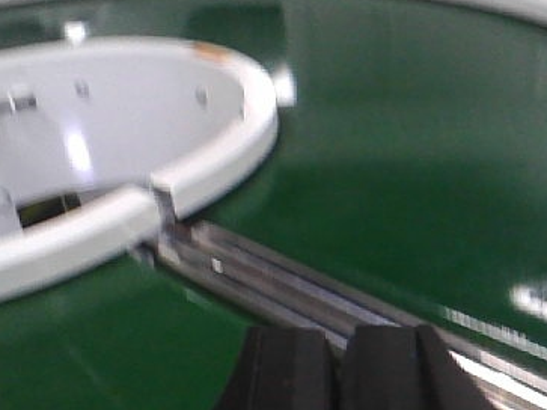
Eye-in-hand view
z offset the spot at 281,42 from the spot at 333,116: 10.6 inches
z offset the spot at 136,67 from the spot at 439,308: 21.1 inches
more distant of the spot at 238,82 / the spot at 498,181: the spot at 238,82
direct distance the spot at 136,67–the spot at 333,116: 13.8 inches
